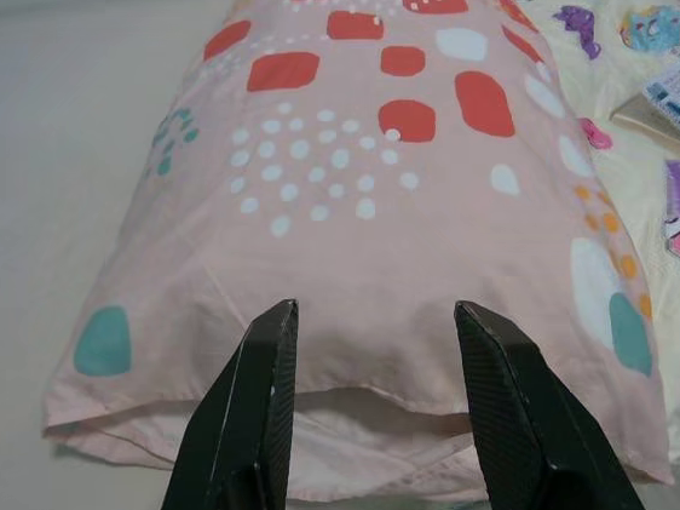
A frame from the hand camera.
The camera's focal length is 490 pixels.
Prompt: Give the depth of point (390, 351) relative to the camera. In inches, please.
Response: Point (390, 351) sits about 11.2 in away.

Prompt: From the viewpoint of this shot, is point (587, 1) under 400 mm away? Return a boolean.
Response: false

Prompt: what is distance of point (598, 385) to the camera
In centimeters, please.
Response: Roughly 29.3 cm from the viewpoint.

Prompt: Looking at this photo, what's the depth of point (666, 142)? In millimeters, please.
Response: 619 mm, roughly.

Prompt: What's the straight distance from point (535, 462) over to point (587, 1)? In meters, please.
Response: 0.945 m or so.

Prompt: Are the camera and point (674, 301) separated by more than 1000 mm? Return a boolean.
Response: false

